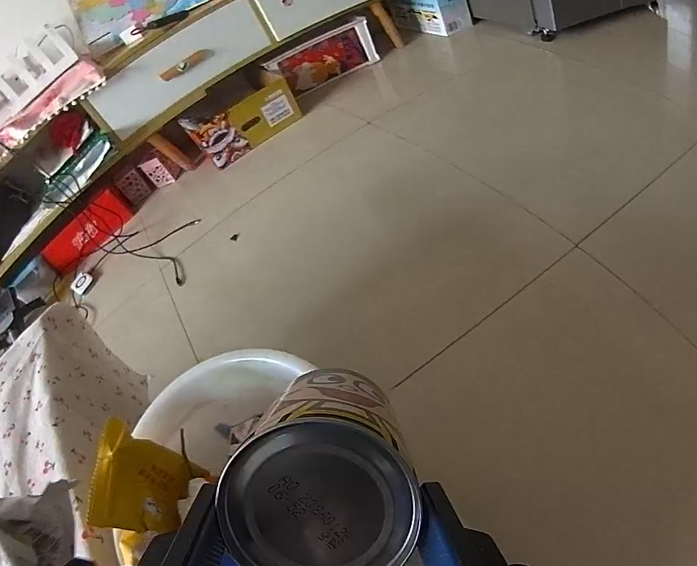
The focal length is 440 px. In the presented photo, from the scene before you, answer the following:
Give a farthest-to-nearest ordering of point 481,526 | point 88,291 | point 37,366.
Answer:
1. point 88,291
2. point 481,526
3. point 37,366

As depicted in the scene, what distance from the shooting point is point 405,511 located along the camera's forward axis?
9.6 centimetres

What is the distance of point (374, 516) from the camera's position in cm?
9.7

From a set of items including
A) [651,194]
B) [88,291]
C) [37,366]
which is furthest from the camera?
[88,291]

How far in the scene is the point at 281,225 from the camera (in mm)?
884

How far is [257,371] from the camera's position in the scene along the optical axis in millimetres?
284

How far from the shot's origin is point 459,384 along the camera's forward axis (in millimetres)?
553

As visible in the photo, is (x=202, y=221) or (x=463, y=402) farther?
(x=202, y=221)

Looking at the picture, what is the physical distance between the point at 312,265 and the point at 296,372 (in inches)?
20.71

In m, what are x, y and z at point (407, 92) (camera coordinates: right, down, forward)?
(0.154, -0.505, 1.083)

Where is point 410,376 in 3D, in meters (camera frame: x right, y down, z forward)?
(0.084, 0.124, 0.584)

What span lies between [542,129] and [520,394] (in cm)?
59.3

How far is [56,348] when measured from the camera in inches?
15.59

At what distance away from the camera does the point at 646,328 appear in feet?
1.674

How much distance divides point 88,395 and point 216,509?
0.376 m

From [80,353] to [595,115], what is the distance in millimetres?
1033

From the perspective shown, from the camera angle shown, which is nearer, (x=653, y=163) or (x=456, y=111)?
(x=653, y=163)

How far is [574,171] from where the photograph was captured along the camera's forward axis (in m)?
0.732

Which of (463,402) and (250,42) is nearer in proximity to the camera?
(463,402)

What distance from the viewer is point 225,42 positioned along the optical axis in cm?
100.8

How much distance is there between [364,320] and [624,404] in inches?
15.33

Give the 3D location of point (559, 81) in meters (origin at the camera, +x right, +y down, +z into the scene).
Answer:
(0.517, -0.527, 0.939)

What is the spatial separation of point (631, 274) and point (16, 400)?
0.798 meters
